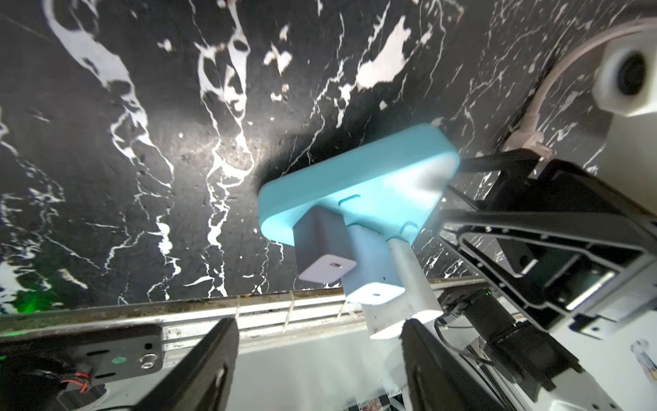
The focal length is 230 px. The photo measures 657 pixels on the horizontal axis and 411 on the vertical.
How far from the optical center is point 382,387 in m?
0.624

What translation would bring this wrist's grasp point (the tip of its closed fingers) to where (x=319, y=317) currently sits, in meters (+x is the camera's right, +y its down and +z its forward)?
(-0.002, 0.091, 0.203)

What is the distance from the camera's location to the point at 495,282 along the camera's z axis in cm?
13.9

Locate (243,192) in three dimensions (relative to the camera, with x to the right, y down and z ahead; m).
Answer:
(-0.055, -0.006, 0.163)

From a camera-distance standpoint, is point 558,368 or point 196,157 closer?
point 196,157

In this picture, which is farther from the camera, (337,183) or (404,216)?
(404,216)

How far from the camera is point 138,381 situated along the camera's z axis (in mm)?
207

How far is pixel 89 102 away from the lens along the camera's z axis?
11.0cm

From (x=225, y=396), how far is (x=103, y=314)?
0.177m

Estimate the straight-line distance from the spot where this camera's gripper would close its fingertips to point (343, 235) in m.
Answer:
0.058

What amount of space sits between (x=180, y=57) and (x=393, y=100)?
129 mm

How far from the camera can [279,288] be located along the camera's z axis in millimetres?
238

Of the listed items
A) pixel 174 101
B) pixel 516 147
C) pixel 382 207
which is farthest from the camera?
pixel 516 147

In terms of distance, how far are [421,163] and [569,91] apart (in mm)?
203

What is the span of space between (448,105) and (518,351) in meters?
0.389

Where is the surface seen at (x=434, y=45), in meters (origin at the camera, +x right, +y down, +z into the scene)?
(0.073, -0.094, 0.147)

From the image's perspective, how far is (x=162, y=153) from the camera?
13.3 centimetres

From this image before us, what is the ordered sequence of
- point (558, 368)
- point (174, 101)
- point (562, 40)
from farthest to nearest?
point (558, 368)
point (562, 40)
point (174, 101)

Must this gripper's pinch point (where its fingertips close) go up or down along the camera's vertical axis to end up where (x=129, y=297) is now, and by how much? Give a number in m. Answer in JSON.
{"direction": "down", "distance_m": 0.022}

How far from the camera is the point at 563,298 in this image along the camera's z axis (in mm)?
114

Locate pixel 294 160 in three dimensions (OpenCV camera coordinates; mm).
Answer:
(-19, -27, 162)

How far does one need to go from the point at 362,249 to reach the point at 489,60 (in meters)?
0.158

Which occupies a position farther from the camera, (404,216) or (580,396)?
(580,396)

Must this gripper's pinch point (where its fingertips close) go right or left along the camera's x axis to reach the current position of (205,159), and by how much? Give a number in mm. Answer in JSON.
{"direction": "left", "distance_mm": 72}

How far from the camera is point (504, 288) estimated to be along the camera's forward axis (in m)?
0.136

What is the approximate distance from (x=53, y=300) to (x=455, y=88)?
0.326m

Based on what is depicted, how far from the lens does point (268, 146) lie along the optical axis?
0.492ft
